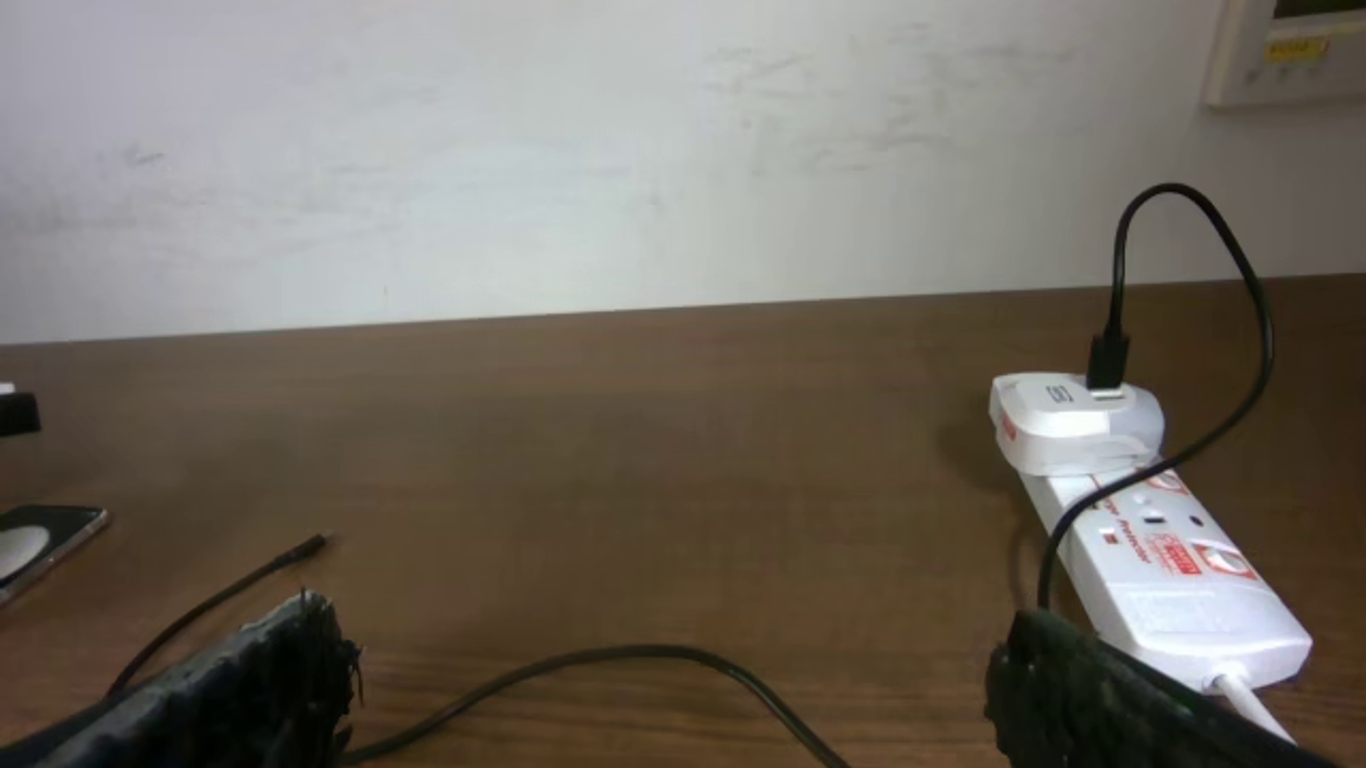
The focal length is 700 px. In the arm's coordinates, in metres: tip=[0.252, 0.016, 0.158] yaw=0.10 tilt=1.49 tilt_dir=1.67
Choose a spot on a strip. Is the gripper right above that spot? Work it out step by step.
Strip: pixel (1164, 577)
Where the gripper would land: below the picture
Offset right in the picture ≈ 0.181 m
Offset up in the picture ≈ 0.138 m
Picture right, in the arm's axes = (cos(yaw), sin(yaw)) = (cos(0.10), sin(0.10)) = (0.995, 0.100)
Picture up, in the arm's axes = (-sin(yaw), cos(yaw)) = (-0.100, 0.995)
Move = offset right × picture right + offset up × picture up = 0.181 × (0.995, 0.100) + 0.138 × (-0.100, 0.995) = (0.166, 0.155) m
Goal = tip + move = (0.252, 0.016) + (0.166, 0.155) = (0.418, 0.171) m
Length of the move = √(0.166² + 0.155²) = 0.227 m
Lined up (within 0.02 m)? 0.227 ≥ 0.02, so no
